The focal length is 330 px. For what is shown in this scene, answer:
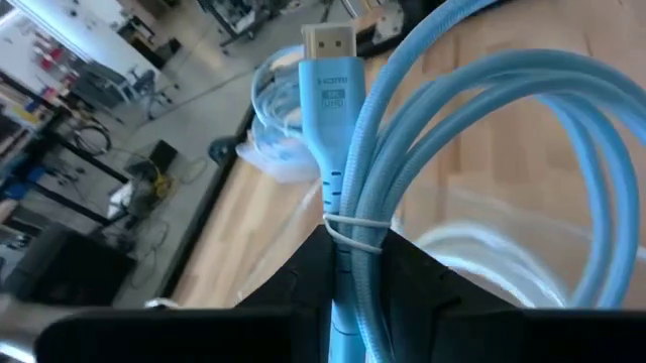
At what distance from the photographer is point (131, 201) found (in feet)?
10.399

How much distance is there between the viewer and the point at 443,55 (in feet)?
1.402

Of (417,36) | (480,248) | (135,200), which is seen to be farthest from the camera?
(135,200)

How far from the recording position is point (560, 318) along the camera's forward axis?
3.5 cm

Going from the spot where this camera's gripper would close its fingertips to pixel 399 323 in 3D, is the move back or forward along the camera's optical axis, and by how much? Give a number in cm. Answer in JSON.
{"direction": "back", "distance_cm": 3.1}

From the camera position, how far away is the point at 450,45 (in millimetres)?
427

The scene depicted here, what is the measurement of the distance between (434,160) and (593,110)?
252 mm

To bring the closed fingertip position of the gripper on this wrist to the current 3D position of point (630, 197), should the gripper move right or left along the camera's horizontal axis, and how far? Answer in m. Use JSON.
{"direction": "right", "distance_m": 0.098}

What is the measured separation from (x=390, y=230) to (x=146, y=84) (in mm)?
6325

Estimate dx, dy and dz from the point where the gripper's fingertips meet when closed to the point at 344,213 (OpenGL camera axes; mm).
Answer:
(-5, 11, 17)

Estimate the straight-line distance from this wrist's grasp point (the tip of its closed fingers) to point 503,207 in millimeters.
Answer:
233

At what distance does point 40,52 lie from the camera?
4455 millimetres

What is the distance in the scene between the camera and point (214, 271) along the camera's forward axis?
1.522 ft

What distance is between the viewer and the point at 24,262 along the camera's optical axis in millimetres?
2309

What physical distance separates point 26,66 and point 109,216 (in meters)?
2.885

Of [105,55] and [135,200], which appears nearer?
[135,200]

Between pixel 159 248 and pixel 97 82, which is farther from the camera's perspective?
pixel 97 82

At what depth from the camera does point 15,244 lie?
2993mm

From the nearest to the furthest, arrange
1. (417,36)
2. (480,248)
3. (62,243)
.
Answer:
(417,36) → (480,248) → (62,243)

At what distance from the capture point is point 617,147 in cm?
11.3

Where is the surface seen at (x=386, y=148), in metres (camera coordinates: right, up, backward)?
(0.017, 0.010, -0.091)

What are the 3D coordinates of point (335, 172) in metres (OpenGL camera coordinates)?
(0.003, 0.004, -0.102)

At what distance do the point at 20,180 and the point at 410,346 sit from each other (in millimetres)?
3830

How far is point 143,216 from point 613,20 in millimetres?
3475

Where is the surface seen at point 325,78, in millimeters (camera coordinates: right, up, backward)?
(0, 33, -102)

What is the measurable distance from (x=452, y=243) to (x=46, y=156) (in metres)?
3.741

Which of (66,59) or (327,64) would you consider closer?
(327,64)
